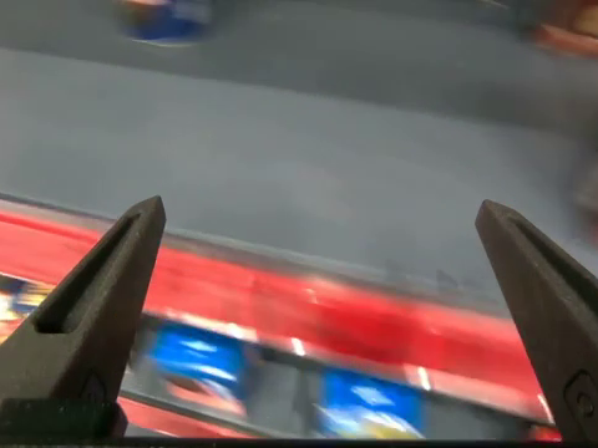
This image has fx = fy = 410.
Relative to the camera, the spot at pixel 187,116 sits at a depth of 14.3 in.
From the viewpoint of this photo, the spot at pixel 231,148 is 13.1 in away.
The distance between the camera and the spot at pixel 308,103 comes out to 13.6 in.
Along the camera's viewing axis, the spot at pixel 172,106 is 14.5 in out.
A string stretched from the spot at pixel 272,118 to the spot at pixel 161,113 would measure 3.9 in.
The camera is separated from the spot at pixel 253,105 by 14.0 in.
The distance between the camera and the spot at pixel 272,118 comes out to 14.0 in.
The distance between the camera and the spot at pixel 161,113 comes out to 14.1 in.
